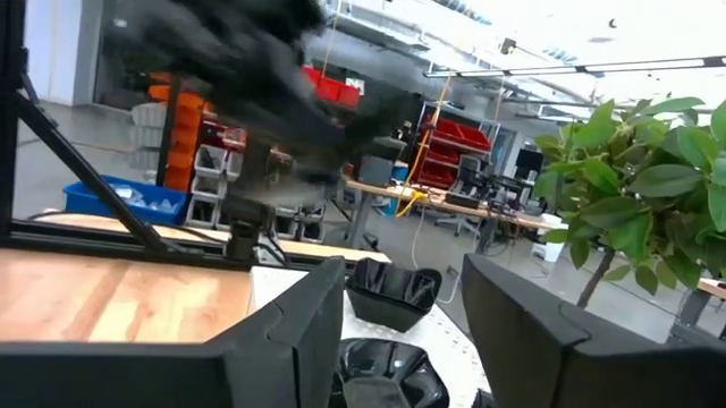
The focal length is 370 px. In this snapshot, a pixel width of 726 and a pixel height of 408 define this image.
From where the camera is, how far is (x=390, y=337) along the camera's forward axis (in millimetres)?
347

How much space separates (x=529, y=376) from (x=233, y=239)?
26.10 inches

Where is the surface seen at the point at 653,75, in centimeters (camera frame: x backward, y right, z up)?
(-387.4, 306.8, 140.3)

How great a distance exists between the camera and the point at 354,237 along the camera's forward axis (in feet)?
9.606

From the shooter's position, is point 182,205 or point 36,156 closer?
point 182,205

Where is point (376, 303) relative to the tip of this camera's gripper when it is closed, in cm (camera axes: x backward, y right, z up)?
(-22.8, 0.0, -6.9)

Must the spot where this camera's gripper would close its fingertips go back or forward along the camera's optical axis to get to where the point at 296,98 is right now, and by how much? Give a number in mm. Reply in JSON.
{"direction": "forward", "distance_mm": 124}

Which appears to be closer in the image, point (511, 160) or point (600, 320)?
point (600, 320)

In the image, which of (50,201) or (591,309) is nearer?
(50,201)

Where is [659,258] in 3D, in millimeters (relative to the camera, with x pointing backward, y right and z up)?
(-380, 307, -54)

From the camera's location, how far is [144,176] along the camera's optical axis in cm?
244.6

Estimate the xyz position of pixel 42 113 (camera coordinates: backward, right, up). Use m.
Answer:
(-0.526, -0.464, 0.135)

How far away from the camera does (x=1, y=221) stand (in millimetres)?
544

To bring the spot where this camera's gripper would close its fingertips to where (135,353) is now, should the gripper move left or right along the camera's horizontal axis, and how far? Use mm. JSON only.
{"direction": "left", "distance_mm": 33}

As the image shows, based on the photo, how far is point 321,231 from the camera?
249.2cm

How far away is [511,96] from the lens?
498.6 centimetres

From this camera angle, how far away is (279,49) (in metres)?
0.231

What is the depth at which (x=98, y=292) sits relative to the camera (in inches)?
19.97

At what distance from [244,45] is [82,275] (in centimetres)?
50.9

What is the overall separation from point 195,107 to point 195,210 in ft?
2.152

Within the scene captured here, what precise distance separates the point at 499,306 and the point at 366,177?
7.473ft

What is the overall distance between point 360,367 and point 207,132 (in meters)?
2.275

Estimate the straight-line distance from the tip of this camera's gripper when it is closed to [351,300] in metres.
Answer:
0.258

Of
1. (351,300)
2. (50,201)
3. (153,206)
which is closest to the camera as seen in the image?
(351,300)

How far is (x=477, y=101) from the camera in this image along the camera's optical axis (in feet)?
16.616

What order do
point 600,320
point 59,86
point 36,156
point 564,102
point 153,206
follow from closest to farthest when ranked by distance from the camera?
point 600,320, point 153,206, point 36,156, point 59,86, point 564,102

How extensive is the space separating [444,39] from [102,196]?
16.200 feet
